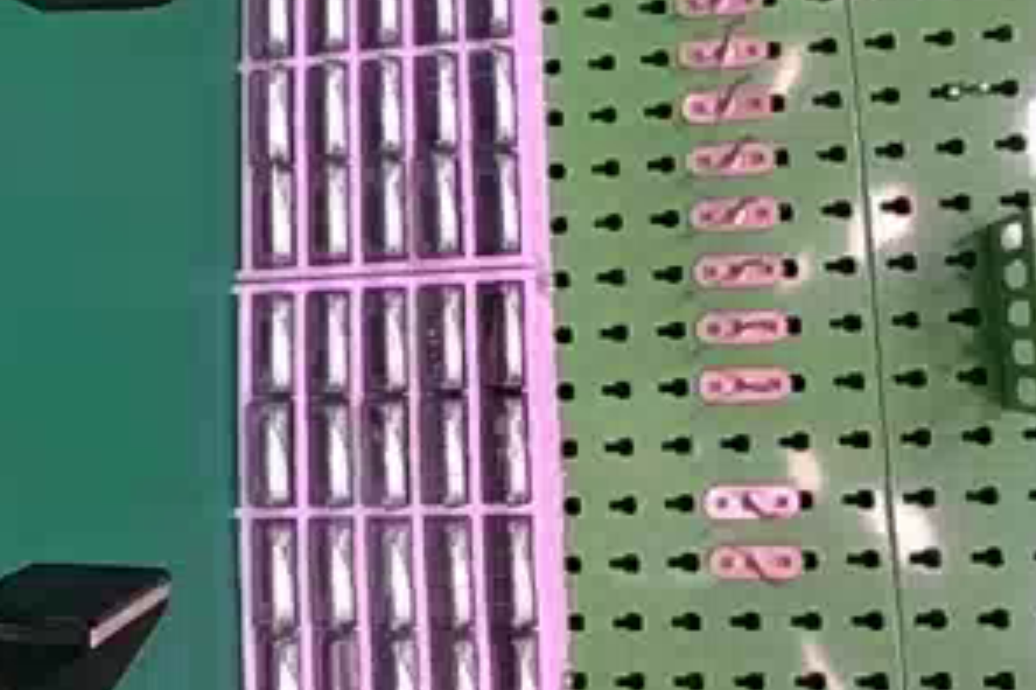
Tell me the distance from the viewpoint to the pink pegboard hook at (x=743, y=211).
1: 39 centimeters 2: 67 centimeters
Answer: 2: 67 centimeters
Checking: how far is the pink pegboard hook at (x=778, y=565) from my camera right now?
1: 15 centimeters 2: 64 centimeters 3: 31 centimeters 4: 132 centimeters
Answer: 2: 64 centimeters
